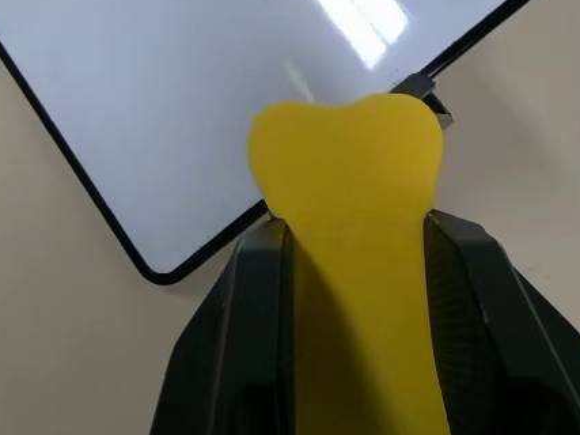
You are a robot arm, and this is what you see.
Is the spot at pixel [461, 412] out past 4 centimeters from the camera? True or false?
True
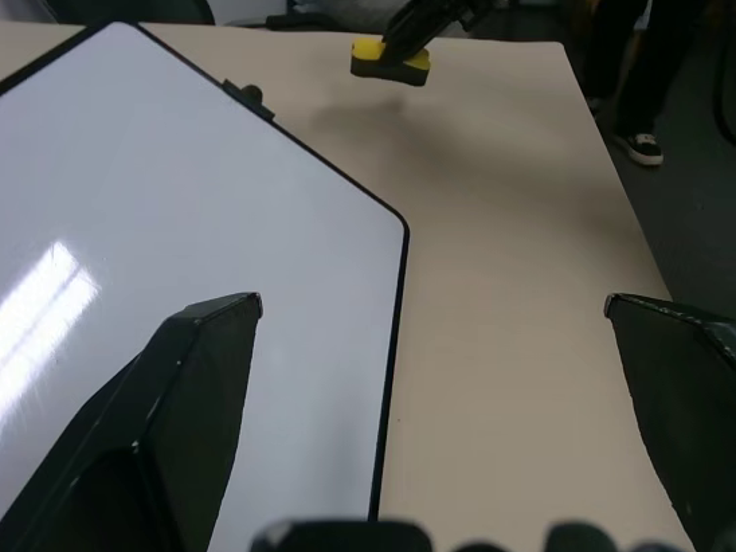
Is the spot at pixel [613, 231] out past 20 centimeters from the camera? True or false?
True
